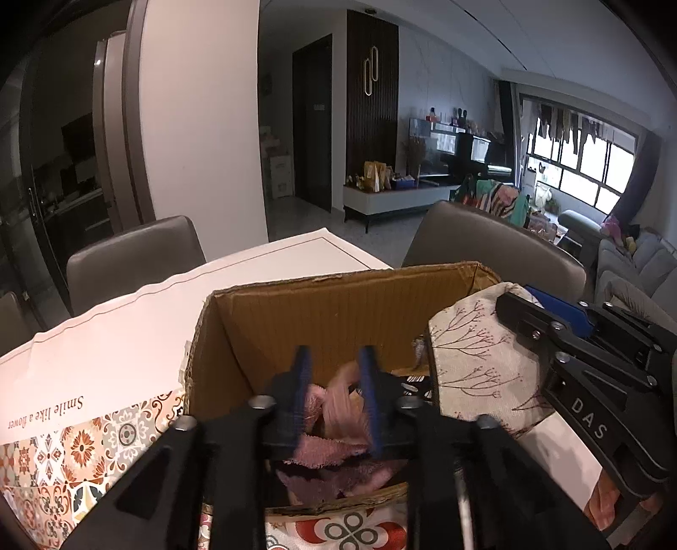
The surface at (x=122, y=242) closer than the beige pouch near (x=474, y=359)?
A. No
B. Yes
A
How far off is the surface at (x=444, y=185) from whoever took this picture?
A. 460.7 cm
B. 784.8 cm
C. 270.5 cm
C
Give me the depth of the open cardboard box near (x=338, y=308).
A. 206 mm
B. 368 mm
A
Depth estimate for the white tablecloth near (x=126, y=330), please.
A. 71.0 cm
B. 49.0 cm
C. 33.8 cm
C
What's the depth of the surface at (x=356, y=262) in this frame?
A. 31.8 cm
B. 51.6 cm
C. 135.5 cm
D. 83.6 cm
B
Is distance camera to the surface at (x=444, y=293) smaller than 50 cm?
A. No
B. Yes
B
